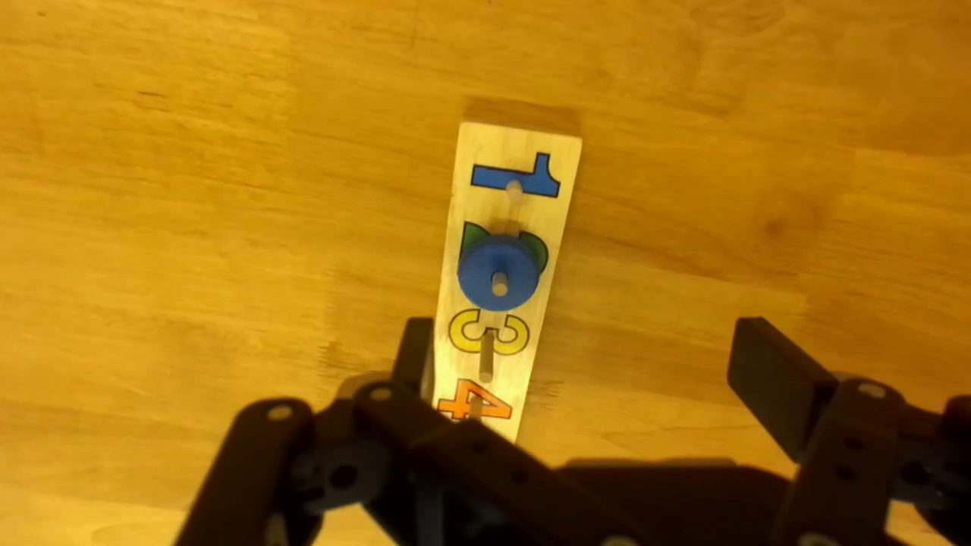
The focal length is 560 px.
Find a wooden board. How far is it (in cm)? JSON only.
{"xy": [507, 149], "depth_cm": 24.6}
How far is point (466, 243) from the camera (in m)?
0.267
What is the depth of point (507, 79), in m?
0.238
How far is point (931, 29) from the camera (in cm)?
22.6
